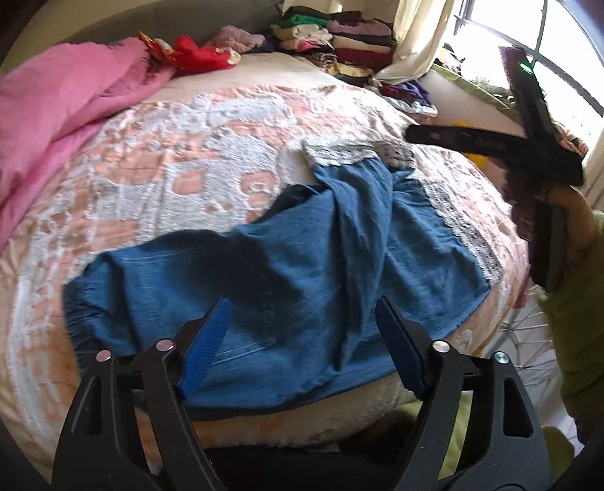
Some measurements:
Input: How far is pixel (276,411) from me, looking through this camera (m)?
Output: 0.139 m.
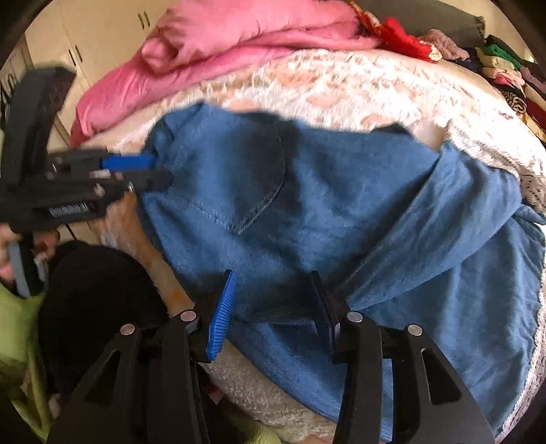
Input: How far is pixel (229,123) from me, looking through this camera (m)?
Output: 0.185 m.
